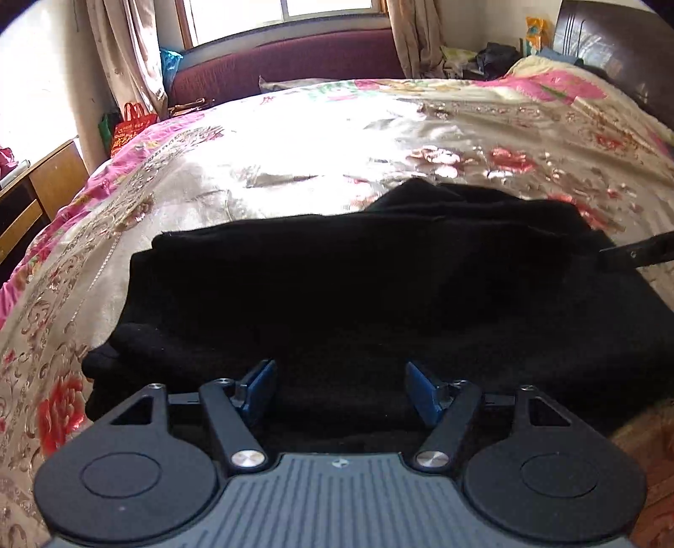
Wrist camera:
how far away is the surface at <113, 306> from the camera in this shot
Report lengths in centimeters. Roughly 25.2 centimeters from the viewpoint.
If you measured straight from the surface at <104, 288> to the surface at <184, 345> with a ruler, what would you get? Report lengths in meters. Somewhere around 0.202 meters.
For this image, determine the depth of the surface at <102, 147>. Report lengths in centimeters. About 162.7 centimeters.
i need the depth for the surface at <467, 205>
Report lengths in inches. Estimated at 8.5 inches.
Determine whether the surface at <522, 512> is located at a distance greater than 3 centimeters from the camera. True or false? true
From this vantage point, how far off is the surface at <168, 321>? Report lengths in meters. Somewhere near 0.178 meters.
